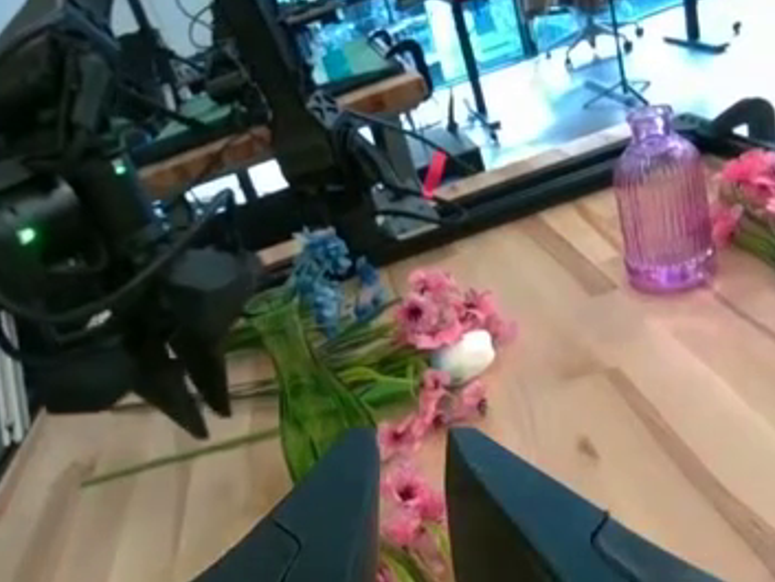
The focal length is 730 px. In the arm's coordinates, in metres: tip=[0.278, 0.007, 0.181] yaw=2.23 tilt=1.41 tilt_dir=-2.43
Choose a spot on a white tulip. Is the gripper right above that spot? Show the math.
White tulip: pixel (466, 356)
Going straight down, the gripper lands: below the picture
Offset right in the picture ≈ -0.004 m
Offset up in the picture ≈ 0.355 m
Picture right, in the arm's axes = (cos(yaw), sin(yaw)) = (cos(2.23), sin(2.23)) = (-0.612, 0.790)
Picture up, in the arm's axes = (-sin(yaw), cos(yaw)) = (-0.790, -0.612)
Move = offset right × picture right + offset up × picture up = -0.004 × (-0.612, 0.790) + 0.355 × (-0.790, -0.612) = (-0.278, -0.220) m
New position = tip + move = (0.278, 0.007) + (-0.278, -0.220) = (0.000, -0.213) m
Distance to move = √((-0.278)² + (-0.220)²) = 0.355 m
Lined up (within 0.02 m)? 0.355 ≥ 0.02, so no
